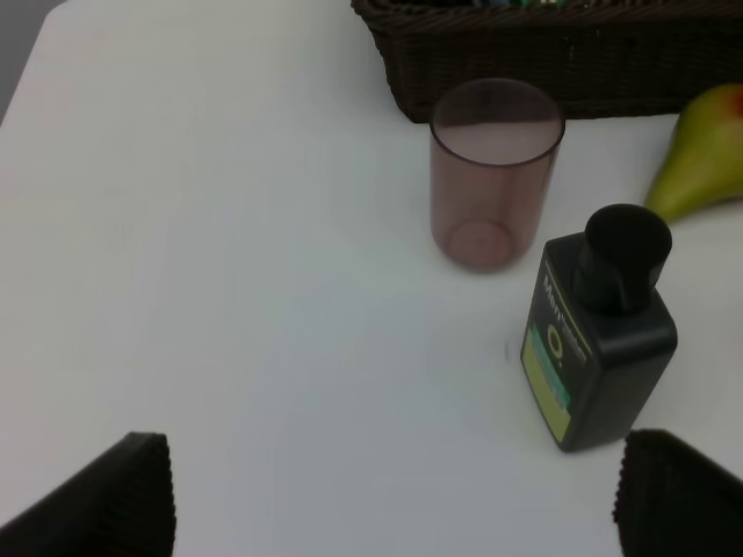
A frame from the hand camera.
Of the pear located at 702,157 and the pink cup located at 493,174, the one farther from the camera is the pear.
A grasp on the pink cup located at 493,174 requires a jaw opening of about 6.1 cm.
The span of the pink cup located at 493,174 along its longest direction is 10.4 cm.
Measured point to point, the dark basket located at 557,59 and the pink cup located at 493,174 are 13.4 cm apart.
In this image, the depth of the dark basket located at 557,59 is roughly 42.7 cm.
